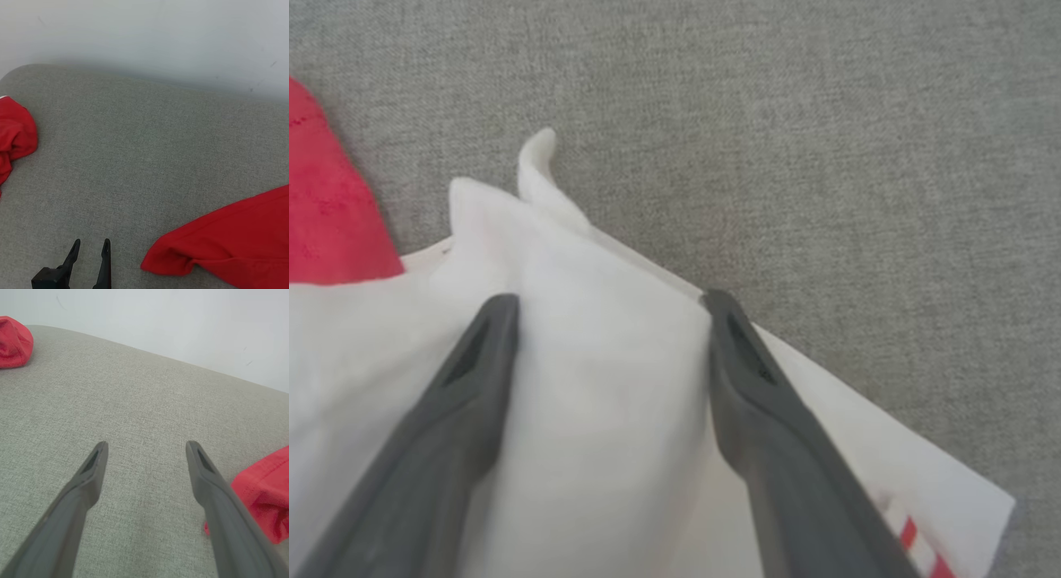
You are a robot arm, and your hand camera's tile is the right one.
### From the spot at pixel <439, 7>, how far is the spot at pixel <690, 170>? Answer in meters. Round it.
~0.08 meters

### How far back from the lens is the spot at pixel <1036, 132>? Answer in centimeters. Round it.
~14 centimeters

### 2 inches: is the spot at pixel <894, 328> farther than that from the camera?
Yes

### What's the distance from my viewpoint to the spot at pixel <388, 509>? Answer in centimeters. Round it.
~6 centimeters

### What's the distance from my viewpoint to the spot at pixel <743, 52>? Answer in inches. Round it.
~6 inches

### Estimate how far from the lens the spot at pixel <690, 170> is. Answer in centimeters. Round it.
~14 centimeters

